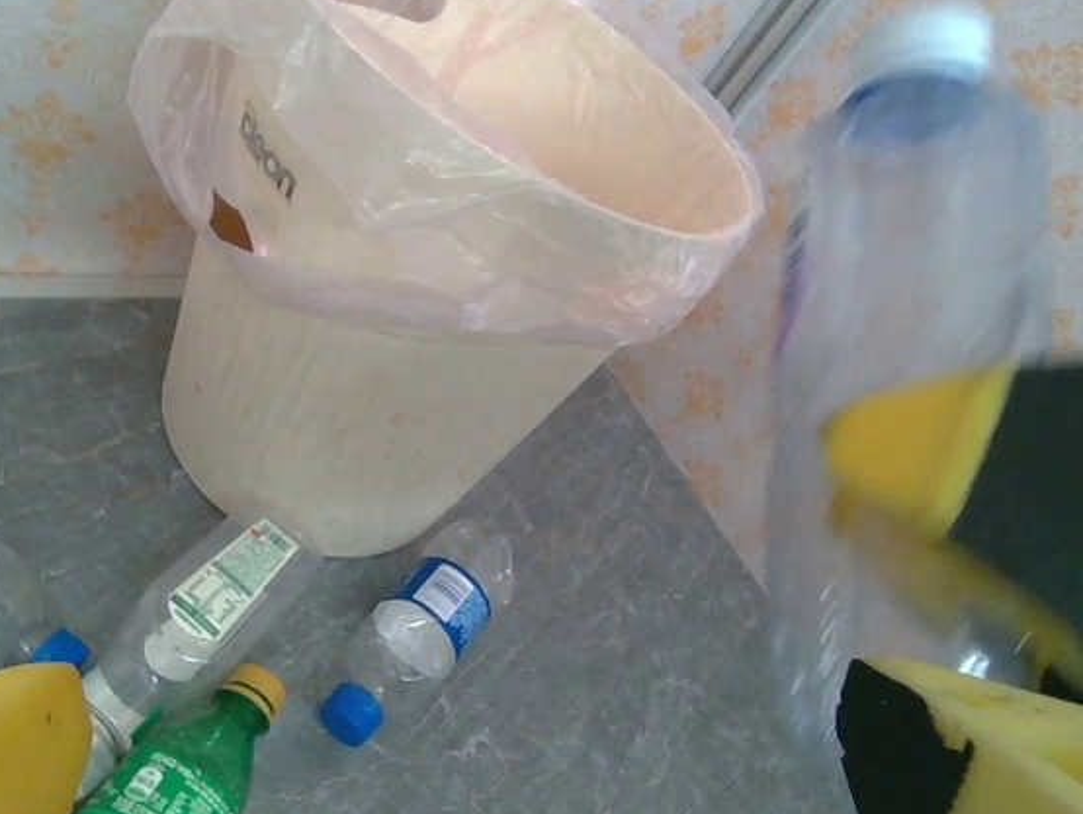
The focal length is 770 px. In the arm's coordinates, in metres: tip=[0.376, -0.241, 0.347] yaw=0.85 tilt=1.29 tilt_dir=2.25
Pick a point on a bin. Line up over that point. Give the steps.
Bin: pixel (419, 357)
Where the gripper would land: below the picture
Error right in the picture ≈ 0.051 m
Error up in the picture ≈ 0.223 m
Picture right, in the arm's axes = (cos(yaw), sin(yaw)) = (cos(0.85), sin(0.85)) = (0.660, 0.751)
Picture up, in the arm's axes = (-sin(yaw), cos(yaw)) = (-0.751, 0.660)
Move = error right × picture right + error up × picture up = 0.051 × (0.660, 0.751) + 0.223 × (-0.751, 0.660) = (-0.134, 0.185) m
Target = tip + move = (0.376, -0.241) + (-0.134, 0.185) = (0.242, -0.056) m
Distance to move = √((-0.134)² + 0.185²) = 0.228 m
Lined up already (within 0.02 m)? 0.228 ≥ 0.02, so no
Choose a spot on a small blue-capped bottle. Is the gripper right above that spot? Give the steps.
Small blue-capped bottle: pixel (411, 640)
Where the gripper would land: below the picture
Error right in the picture ≈ 0.124 m
Error up in the picture ≈ 0.176 m
Picture right, in the arm's axes = (cos(yaw), sin(yaw)) = (cos(0.85), sin(0.85)) = (0.660, 0.751)
Picture up, in the arm's axes = (-sin(yaw), cos(yaw)) = (-0.751, 0.660)
Move = error right × picture right + error up × picture up = 0.124 × (0.660, 0.751) + 0.176 × (-0.751, 0.660) = (-0.050, 0.209) m
Target = tip + move = (0.376, -0.241) + (-0.050, 0.209) = (0.326, -0.032) m
Distance to move = √((-0.050)² + 0.209²) = 0.215 m
Lined up (within 0.02 m)? 0.215 ≥ 0.02, so no
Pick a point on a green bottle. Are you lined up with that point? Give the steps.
Green bottle: pixel (167, 787)
Where the gripper would land: below the picture
Error right in the picture ≈ 0.013 m
Error up in the picture ≈ 0.075 m
Picture right, in the arm's axes = (cos(yaw), sin(yaw)) = (cos(0.85), sin(0.85)) = (0.660, 0.751)
Picture up, in the arm's axes = (-sin(yaw), cos(yaw)) = (-0.751, 0.660)
Move = error right × picture right + error up × picture up = 0.013 × (0.660, 0.751) + 0.075 × (-0.751, 0.660) = (-0.048, 0.059) m
Target = tip + move = (0.376, -0.241) + (-0.048, 0.059) = (0.328, -0.182) m
Distance to move = √((-0.048)² + 0.059²) = 0.076 m
Lined up (within 0.02 m)? 0.076 ≥ 0.02, so no
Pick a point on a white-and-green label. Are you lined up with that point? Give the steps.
White-and-green label: pixel (214, 601)
Where the gripper would land: below the picture
Error right in the picture ≈ 0.012 m
Error up in the picture ≈ 0.162 m
Picture right, in the arm's axes = (cos(yaw), sin(yaw)) = (cos(0.85), sin(0.85)) = (0.660, 0.751)
Picture up, in the arm's axes = (-sin(yaw), cos(yaw)) = (-0.751, 0.660)
Move = error right × picture right + error up × picture up = 0.012 × (0.660, 0.751) + 0.162 × (-0.751, 0.660) = (-0.114, 0.116) m
Target = tip + move = (0.376, -0.241) + (-0.114, 0.116) = (0.262, -0.125) m
Distance to move = √((-0.114)² + 0.116²) = 0.163 m
Lined up (within 0.02 m)? 0.163 ≥ 0.02, so no
